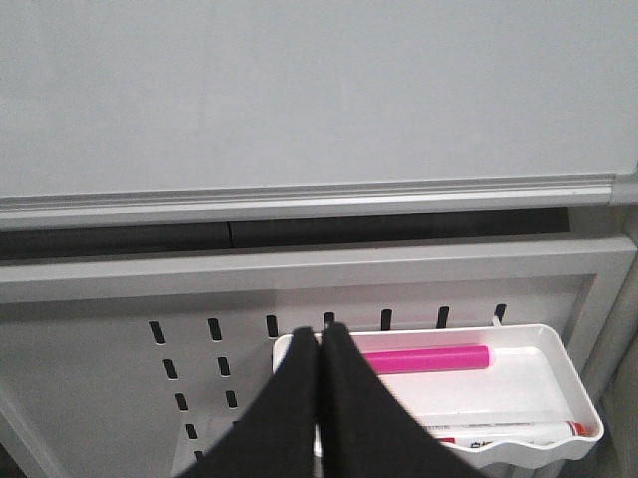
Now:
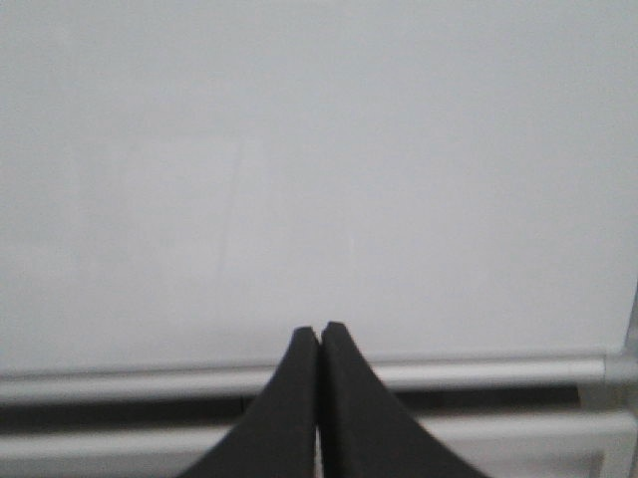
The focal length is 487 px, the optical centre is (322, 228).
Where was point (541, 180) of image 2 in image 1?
out of view
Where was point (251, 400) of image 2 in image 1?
[238, 240]
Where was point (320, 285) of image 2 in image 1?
[308, 111]
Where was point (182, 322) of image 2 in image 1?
[156, 153]
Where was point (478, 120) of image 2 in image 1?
out of view
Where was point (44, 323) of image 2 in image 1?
[0, 153]
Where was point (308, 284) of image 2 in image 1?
[294, 109]
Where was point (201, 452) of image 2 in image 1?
[190, 290]
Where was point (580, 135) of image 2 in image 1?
out of view
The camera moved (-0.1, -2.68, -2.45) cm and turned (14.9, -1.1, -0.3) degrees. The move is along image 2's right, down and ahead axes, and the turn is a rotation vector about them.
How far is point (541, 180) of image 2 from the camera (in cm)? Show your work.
Same point in image 1: out of view, so can't triangulate
Depth by eye: about 26.8 cm
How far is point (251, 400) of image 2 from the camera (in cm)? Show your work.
Same point in image 1: (238, 240)
Lens distortion: small
Corrected for the turn = (238, 240) rotated by (-14.9, 1.1, 0.3) degrees = (244, 370)
Disparity in y = 370 - 400 = -30 px
Pixels from centre = 370 - 228 = 142 px
Depth = (focal length * move down - pixels from centre * move ahead) / disparity = (487 * (-2.68) - 142 * (-2.45)) / (-30) = (-1305.16 - (-347.9)) / (-30) = -957.26 / (-30) = 31.9 cm
